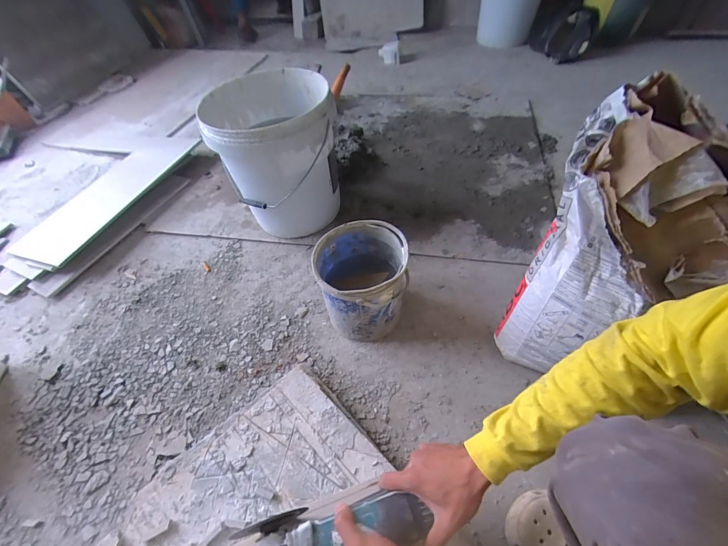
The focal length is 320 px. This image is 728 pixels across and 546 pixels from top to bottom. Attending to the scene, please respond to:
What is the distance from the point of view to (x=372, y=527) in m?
0.380

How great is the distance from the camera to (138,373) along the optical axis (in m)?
0.664

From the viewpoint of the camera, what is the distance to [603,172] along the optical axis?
14.21 inches

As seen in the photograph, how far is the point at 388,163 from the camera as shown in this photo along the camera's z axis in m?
1.021

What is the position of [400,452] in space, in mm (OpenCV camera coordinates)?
(63, 314, 552)

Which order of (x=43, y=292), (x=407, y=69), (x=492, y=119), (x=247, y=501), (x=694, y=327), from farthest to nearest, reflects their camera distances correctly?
(x=407, y=69), (x=492, y=119), (x=43, y=292), (x=247, y=501), (x=694, y=327)

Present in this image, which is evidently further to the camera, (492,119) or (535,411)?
(492,119)

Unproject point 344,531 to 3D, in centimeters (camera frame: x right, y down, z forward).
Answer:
(-2.3, 30.1, 36.6)

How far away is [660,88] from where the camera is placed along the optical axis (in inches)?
14.72

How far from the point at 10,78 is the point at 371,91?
1447 mm

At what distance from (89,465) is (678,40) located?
2353 millimetres

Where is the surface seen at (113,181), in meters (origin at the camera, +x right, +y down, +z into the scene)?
(-0.813, -0.297, 1.031)

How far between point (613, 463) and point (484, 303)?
20.64 inches

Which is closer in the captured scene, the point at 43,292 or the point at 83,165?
the point at 43,292

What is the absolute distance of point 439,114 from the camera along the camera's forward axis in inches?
45.54

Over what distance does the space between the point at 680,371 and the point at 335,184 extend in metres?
0.732

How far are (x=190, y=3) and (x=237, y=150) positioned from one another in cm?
178.9

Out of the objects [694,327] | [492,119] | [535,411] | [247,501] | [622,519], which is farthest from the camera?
[492,119]

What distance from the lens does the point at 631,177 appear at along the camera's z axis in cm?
34.8

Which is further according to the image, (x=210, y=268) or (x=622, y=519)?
(x=210, y=268)

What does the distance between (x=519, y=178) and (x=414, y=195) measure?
0.310 meters

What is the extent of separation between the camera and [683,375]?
29.9 centimetres

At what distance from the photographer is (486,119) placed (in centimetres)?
113.1
